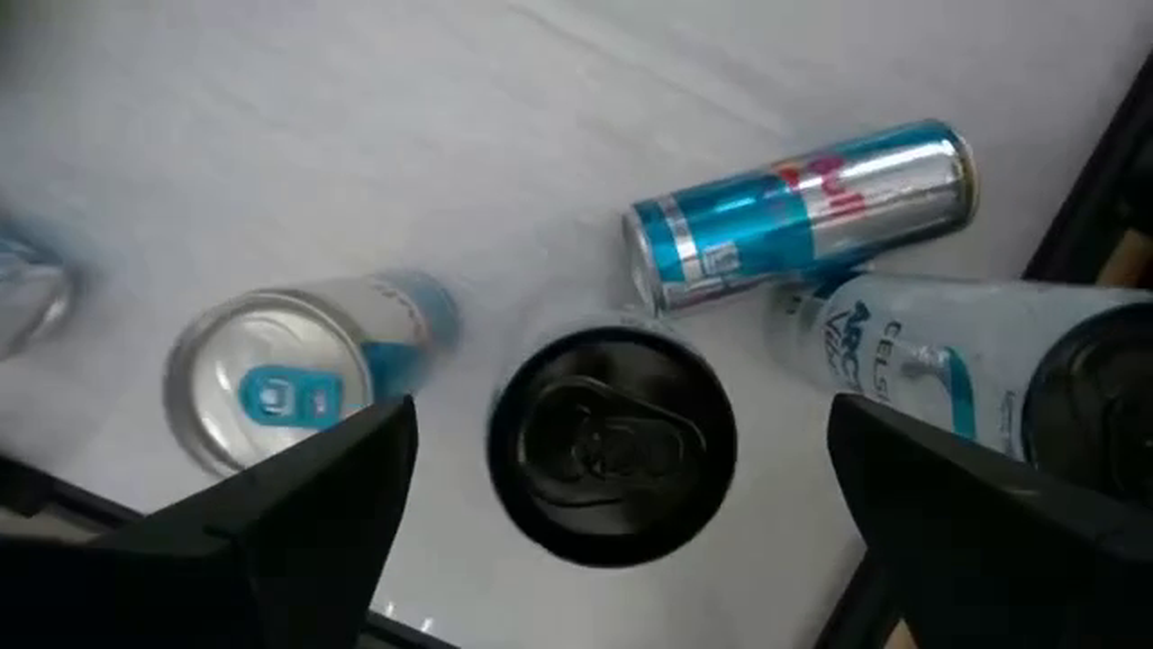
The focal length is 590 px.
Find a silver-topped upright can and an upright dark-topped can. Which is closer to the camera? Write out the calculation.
Silver-topped upright can: at (271, 390), depth ~ 14.9 cm
Upright dark-topped can: at (617, 438), depth ~ 12.8 cm
Compare the depths: 12.8 < 14.9
Closer: upright dark-topped can
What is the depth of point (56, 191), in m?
0.271
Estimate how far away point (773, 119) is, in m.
0.273
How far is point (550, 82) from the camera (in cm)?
26.9
